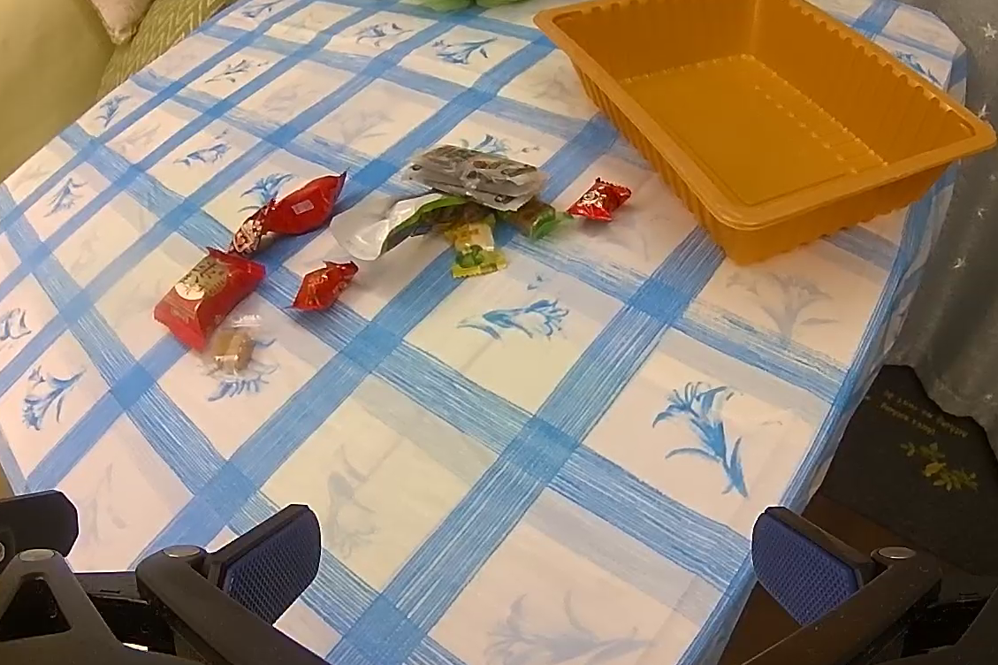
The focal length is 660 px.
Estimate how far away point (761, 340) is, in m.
0.334
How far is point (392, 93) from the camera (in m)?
0.521
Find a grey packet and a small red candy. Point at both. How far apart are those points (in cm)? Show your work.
Grey packet: pixel (476, 174), depth: about 37.7 cm
Small red candy: pixel (325, 283), depth: about 36.6 cm
Gap across the image: about 10.7 cm
Depth gap = 37.7 - 36.6 = 1.1 cm
Distance = sqrt(gap across the image^2 + depth gap^2) = sqrt(10.7^2 + 1.1^2) = 10.8 cm
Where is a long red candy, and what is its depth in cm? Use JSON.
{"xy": [299, 208], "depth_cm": 40.7}
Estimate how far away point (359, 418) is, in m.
0.328
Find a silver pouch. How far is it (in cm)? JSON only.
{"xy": [370, 228], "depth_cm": 37.6}
